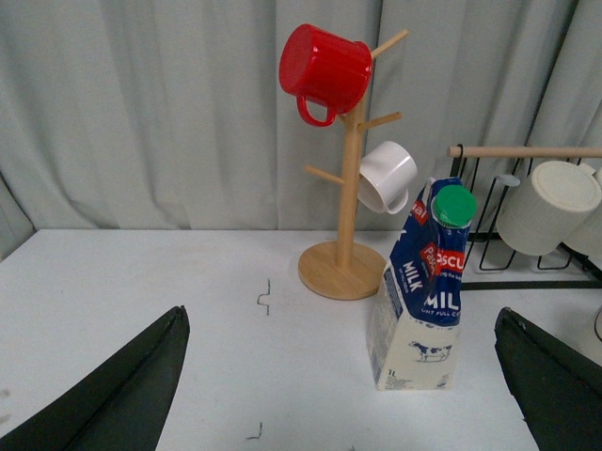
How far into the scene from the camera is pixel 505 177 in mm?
423

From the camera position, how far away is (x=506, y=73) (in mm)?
475

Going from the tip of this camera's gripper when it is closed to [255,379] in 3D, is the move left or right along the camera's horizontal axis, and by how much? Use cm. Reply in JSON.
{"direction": "left", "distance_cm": 5.4}

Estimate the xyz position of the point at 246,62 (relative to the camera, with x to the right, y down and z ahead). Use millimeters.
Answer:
(-65, -205, 452)

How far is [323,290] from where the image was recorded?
476 mm

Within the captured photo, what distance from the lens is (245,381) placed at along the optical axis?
1.223ft

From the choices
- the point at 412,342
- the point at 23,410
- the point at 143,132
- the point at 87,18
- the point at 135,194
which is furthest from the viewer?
the point at 135,194

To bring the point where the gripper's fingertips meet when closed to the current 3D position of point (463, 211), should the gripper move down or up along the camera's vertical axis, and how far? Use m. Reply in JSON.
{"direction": "up", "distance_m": 0.035}

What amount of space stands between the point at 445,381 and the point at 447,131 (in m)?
0.33

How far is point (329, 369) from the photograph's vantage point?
15.21 inches

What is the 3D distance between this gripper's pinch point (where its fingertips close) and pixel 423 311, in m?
0.21

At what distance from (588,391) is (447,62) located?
0.47 meters

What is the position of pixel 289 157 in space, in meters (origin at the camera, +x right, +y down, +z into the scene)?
(-0.016, -0.102, 0.517)

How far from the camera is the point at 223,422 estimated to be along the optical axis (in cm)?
33.5

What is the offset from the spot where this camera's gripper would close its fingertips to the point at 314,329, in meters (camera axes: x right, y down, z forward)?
(0.007, 0.092, 0.334)

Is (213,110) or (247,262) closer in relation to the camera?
(213,110)

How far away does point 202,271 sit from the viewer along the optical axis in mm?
529

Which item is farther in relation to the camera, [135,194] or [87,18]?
[135,194]

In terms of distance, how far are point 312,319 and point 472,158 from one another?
30.8 centimetres

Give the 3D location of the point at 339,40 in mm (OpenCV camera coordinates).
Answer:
(35, -174, 341)

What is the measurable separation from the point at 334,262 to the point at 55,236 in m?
0.45

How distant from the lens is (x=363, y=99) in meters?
0.39

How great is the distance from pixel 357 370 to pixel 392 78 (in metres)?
0.34

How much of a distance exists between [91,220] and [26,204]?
9.4cm

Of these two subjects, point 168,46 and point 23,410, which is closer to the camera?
point 23,410

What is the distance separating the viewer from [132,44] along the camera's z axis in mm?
442

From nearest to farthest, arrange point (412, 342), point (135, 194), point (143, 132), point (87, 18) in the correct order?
point (412, 342)
point (87, 18)
point (143, 132)
point (135, 194)
